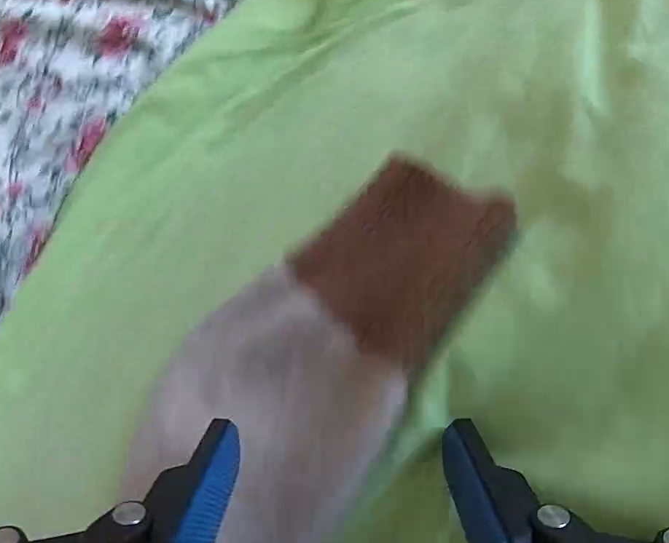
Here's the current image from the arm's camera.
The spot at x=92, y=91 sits 35 cm from the camera.
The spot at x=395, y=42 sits 22 cm from the camera.
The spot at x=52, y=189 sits 36 cm from the camera.
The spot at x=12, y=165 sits 33 cm from the camera.
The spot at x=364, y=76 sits 22 cm from the camera.
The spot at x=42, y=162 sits 35 cm from the camera.
